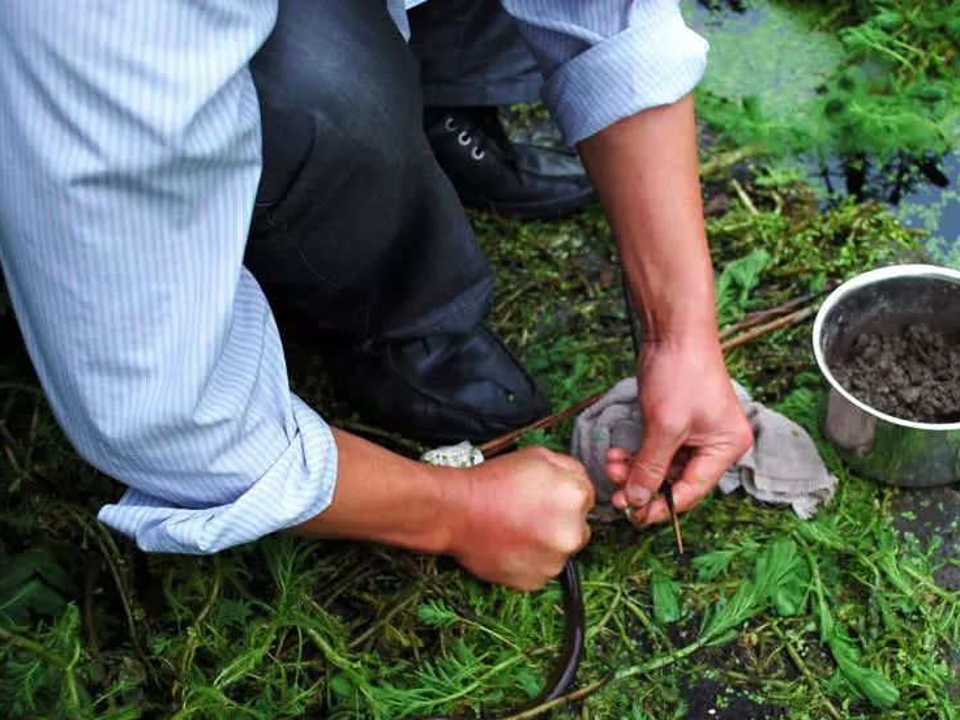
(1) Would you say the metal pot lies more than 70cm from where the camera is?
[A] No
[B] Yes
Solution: [B] Yes
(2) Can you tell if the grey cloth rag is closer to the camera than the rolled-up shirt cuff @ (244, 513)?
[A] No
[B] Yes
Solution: [A] No
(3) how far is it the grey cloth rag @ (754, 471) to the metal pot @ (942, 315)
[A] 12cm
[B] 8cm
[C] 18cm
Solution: [C] 18cm
